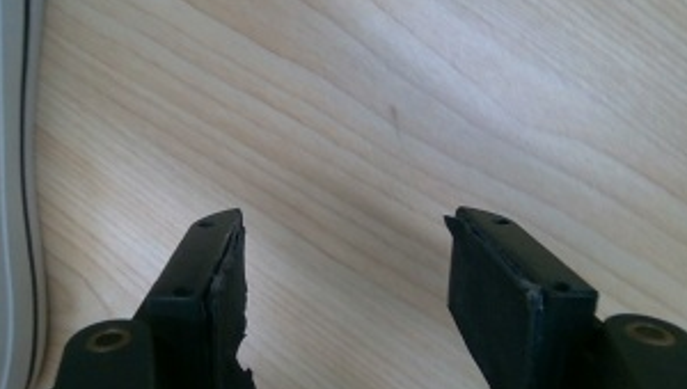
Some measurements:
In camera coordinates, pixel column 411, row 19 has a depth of 6.2 in.
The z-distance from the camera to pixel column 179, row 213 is 5.9 in.
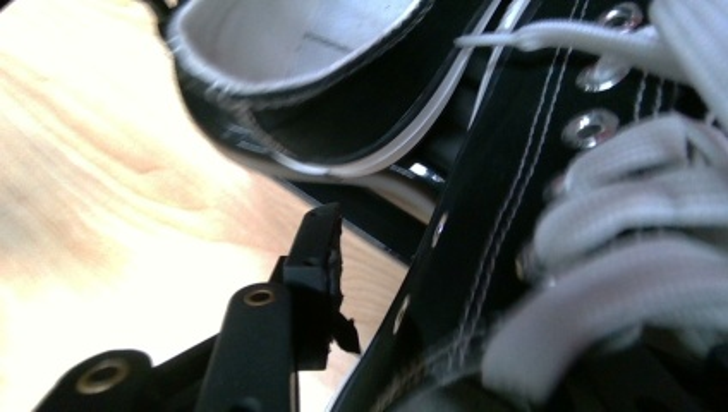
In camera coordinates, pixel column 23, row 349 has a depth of 9.6 in.
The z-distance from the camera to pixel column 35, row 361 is 9.5 in.
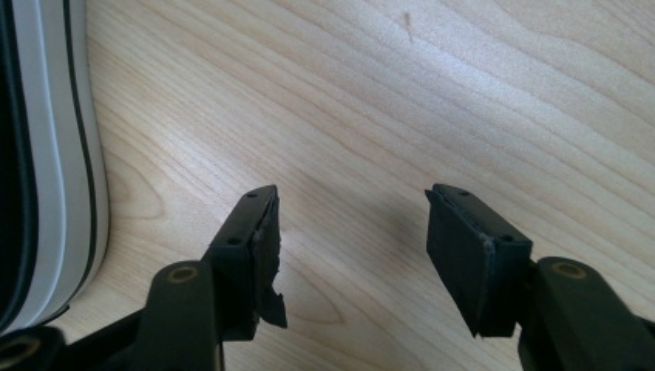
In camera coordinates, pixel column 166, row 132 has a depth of 4.7 in.
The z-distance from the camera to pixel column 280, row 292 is 4.9 in.
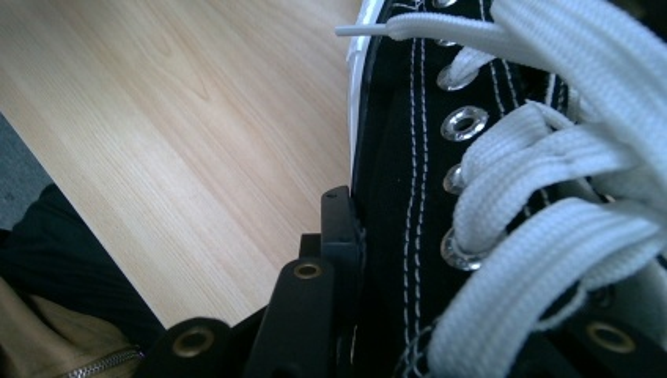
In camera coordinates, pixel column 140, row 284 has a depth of 9.3 in.
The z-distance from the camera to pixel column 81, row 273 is 12.1 in.
